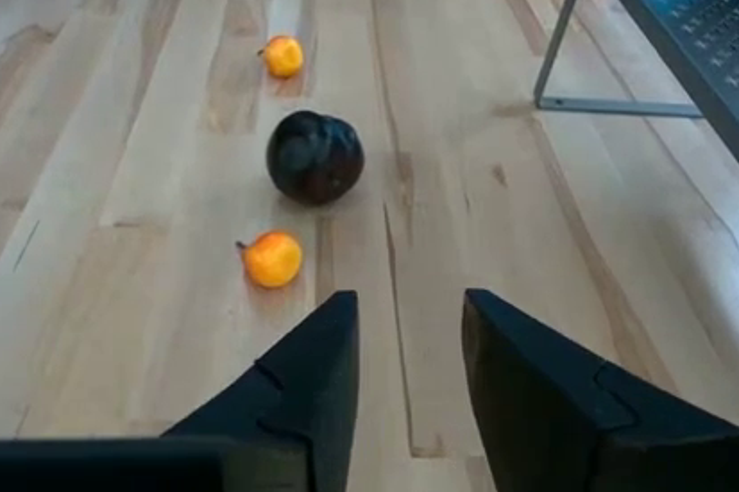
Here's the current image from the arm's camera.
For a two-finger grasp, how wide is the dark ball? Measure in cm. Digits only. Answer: 5.8
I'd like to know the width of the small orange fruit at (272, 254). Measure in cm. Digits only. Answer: 3.2
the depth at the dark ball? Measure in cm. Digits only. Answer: 34.1
